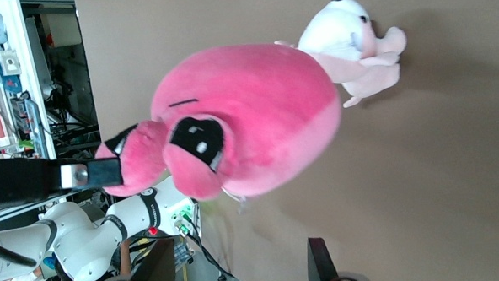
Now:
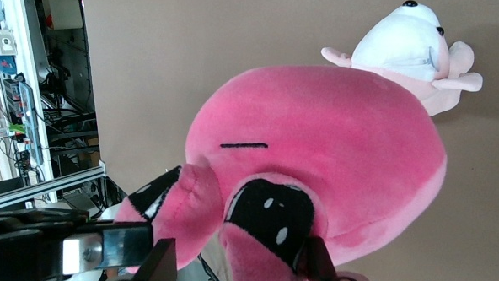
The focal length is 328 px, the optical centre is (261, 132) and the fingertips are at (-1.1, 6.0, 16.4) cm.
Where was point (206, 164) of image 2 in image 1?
[160, 121]
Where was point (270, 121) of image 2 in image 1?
[200, 83]
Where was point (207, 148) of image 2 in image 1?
[161, 110]
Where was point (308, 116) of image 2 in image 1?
[225, 76]
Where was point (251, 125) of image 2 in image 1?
[187, 88]
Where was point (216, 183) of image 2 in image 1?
[165, 131]
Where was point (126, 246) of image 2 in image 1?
[104, 172]
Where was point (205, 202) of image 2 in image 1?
[155, 142]
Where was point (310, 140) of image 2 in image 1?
[226, 92]
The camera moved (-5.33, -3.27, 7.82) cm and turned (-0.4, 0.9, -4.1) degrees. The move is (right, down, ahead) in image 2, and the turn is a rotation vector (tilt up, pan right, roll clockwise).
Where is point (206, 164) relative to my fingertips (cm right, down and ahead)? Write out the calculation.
In image 1: (160, 121)
Lens distortion: small
With the camera's turn undone = (160, 121) rotated by (0.4, -0.9, 4.1) degrees = (155, 111)
Parallax in y = 111 - 164 = -53 px
Pixels from centre = 111 - 132 = -21 px
Depth = (focal length × move down - pixels from centre × move ahead) / parallax = (328 × (-3.27) - (-21) × 7.82) / (-53) = (-1072.56 - (-164.22)) / (-53) = -908.34 / (-53) = 17.1 cm
Right of the camera = (x - centre x) × depth / focal length = (206 - 261) × 17.1 / 328 = -2.9 cm
Down from the camera = (y - centre y) × depth / focal length = (164 - 132) × 17.1 / 328 = 1.7 cm
Offset = (right, down, depth) - fingertips = (-2.9, 1.7, 17.1) - (-1.1, 6.0, 16.4) = (-1.8, -4.3, 0.7) cm
Between the fingers? no
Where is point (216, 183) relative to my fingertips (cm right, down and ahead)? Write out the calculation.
In image 1: (165, 131)
Lens distortion: small
With the camera's turn undone = (165, 131) rotated by (0.4, -0.9, 4.1) degrees = (160, 122)
Parallax in y = 122 - 183 = -61 px
Pixels from centre = 122 - 132 = -10 px
Depth = (focal length × move down - pixels from centre × move ahead) / parallax = (328 × (-3.27) - (-10) × 7.82) / (-61) = (-1072.56 - (-78.2)) / (-61) = -994.36 / (-61) = 16.3 cm
Right of the camera = (x - centre x) × depth / focal length = (216 - 261) × 16.3 / 328 = -2.2 cm
Down from the camera = (y - centre y) × depth / focal length = (183 - 132) × 16.3 / 328 = 2.5 cm
Offset = (right, down, depth) - fingertips = (-2.2, 2.5, 16.3) - (-1.1, 6.0, 16.4) = (-1.1, -3.5, -0.1) cm
Between the fingers? no
